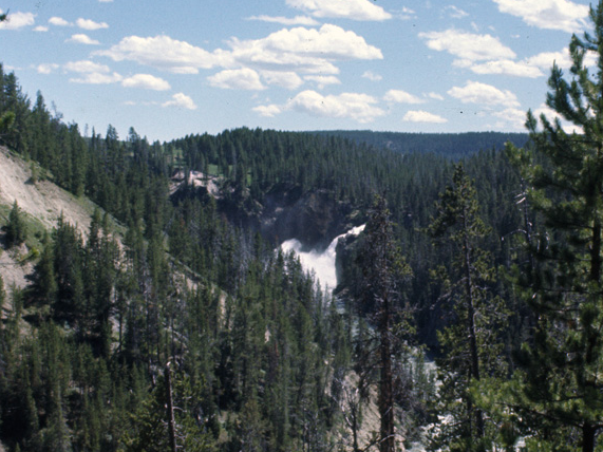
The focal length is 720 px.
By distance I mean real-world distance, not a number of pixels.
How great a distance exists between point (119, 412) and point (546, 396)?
6055 cm

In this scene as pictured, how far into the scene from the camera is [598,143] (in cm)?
619

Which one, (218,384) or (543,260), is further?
(218,384)

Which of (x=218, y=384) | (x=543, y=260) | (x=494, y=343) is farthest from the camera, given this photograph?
(x=218, y=384)

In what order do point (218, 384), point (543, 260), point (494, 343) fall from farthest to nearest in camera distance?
point (218, 384) → point (494, 343) → point (543, 260)

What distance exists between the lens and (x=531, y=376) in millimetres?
6653

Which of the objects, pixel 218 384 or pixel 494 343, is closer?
pixel 494 343

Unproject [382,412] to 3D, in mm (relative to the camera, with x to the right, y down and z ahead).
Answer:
(2413, 5439, 20466)

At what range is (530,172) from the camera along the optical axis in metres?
6.68

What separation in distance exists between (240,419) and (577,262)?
52.7 meters

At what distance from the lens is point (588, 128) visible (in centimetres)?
625

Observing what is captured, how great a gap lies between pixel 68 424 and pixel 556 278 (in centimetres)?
7137

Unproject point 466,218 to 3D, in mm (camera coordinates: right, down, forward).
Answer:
(4640, -211, 19615)

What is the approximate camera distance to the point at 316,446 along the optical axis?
169 feet

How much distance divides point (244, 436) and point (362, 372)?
3234 cm

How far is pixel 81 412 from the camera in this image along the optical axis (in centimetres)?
7063

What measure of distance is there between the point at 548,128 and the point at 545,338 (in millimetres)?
1983

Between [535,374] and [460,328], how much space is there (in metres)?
12.7

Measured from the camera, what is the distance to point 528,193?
6.43m

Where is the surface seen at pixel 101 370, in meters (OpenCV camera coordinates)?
(-19.53, 14.45, 73.12)

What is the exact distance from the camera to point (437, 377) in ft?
66.2

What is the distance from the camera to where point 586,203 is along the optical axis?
6.25 m
